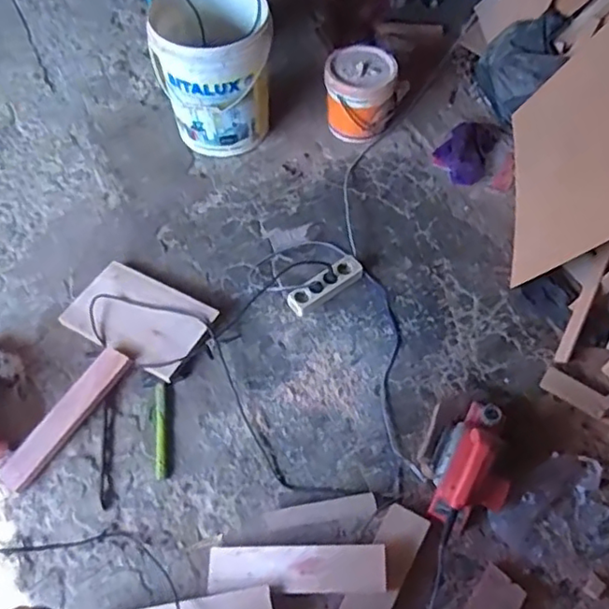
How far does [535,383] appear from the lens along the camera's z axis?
1399 millimetres

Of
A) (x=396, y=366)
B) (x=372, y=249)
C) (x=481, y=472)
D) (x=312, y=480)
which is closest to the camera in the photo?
(x=481, y=472)

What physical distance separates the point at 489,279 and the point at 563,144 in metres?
0.406

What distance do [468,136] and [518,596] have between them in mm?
1167

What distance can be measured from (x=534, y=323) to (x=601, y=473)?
0.382 metres

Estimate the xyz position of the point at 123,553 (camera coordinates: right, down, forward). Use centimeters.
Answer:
(-35.9, 49.6, 122.3)

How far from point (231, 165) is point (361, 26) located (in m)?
0.712

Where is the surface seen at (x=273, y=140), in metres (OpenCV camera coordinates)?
(-0.094, -0.494, 1.862)

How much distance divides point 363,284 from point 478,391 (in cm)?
38.0

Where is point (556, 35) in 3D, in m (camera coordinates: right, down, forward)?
(0.731, -0.779, 1.783)

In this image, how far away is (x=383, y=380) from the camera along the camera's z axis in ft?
4.636

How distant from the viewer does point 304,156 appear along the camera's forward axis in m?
1.801

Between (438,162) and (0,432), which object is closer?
(0,432)

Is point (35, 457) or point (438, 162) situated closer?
point (35, 457)

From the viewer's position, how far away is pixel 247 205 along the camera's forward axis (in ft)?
5.628

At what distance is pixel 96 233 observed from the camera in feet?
5.373

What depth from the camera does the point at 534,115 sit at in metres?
1.695

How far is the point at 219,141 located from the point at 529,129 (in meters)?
0.866

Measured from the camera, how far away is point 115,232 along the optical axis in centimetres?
164.8

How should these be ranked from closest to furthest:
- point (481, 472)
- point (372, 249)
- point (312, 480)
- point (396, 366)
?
1. point (481, 472)
2. point (312, 480)
3. point (396, 366)
4. point (372, 249)

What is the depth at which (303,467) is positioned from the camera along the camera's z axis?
130.0cm

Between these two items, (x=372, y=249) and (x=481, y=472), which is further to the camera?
(x=372, y=249)

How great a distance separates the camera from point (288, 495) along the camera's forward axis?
1.256 metres
